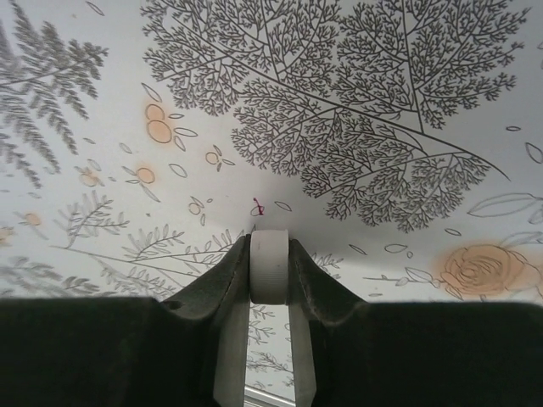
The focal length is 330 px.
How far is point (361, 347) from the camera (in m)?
0.03
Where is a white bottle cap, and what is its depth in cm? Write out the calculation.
Pixel: (270, 273)
Edges: (268, 304), (269, 230)
Size in the image = √((269 − 268)² + (304 − 230)²) = 74 px
Physical size ≈ 3.2 cm
Depth = focal length × physical size ÷ size in the image = 330 × 3.2 ÷ 74 = 14.3 cm
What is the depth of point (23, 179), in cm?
17.3
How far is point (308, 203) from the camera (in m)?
0.14
